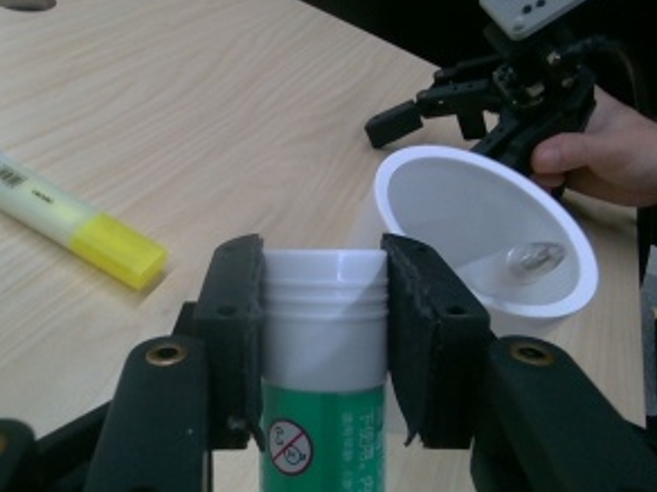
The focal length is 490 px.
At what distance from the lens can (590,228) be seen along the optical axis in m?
0.395

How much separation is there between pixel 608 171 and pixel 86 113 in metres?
0.333

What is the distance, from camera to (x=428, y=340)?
3.07 inches

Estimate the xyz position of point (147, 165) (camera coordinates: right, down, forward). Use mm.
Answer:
(-110, -49, 285)

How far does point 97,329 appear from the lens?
0.675 ft

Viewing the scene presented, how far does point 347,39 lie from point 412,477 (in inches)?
16.70

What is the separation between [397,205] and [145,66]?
0.828 feet

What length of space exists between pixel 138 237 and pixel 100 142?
0.096 meters

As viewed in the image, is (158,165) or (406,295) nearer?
(406,295)

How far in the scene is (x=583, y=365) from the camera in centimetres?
29.0

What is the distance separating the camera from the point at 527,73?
1.007 ft

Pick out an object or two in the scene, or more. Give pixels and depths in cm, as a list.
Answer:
- marker [57,219]: 22.0 cm

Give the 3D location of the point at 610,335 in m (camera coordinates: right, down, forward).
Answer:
(0.169, 0.055, 0.315)

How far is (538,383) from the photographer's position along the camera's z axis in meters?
0.067

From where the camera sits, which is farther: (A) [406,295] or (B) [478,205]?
(B) [478,205]

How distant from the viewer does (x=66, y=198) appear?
22.9 cm

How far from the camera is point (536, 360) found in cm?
7.3

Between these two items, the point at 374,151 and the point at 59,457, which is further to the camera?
the point at 374,151
